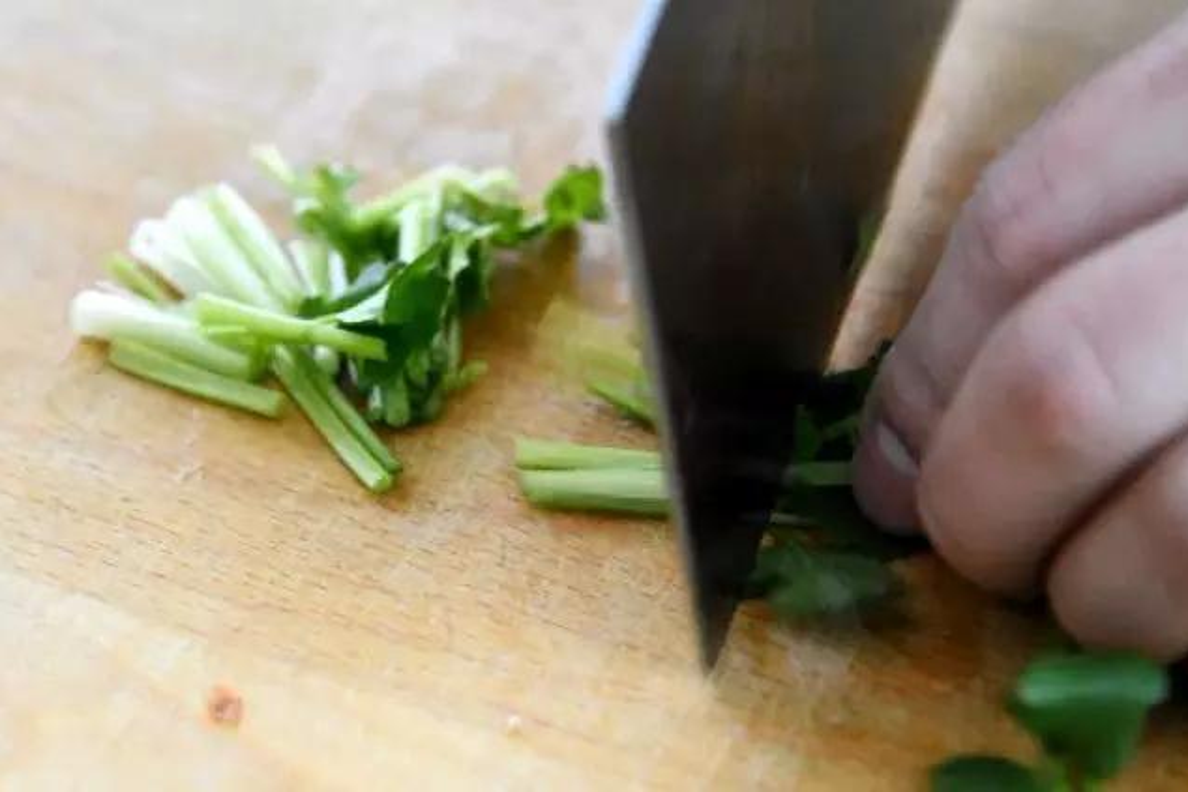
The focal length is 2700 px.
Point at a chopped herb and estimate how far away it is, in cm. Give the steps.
Position in the image: (283, 326)
Edge pixels: (193, 306), (386, 352)
Size in the image = √((386 - 193)² + (352 - 306)²) = 198 px
Real size ≈ 2.6 cm
Distance from the camera = focal length × real size / size in the image = 2700 × 2.6 / 198 = 35.5 cm
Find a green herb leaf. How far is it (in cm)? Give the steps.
Position in the image: (1089, 706)
Edge pixels: (1012, 714), (1164, 699)
Size in the image = √((1164 - 1012)² + (714 - 699)²) = 153 px
Real size ≈ 1.7 cm
Distance from the camera = focal length × real size / size in the image = 2700 × 1.7 / 153 = 30.0 cm
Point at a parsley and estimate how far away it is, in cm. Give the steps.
Position in the image: (323, 296)
Edge pixels: (79, 334), (604, 214)
Size in the image = √((604 - 79)² + (334 - 214)²) = 539 px
Real size ≈ 7.3 cm
Distance from the camera = focal length × real size / size in the image = 2700 × 7.3 / 539 = 36.6 cm
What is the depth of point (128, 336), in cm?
36.5
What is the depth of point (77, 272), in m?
0.38
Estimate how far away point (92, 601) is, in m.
0.34
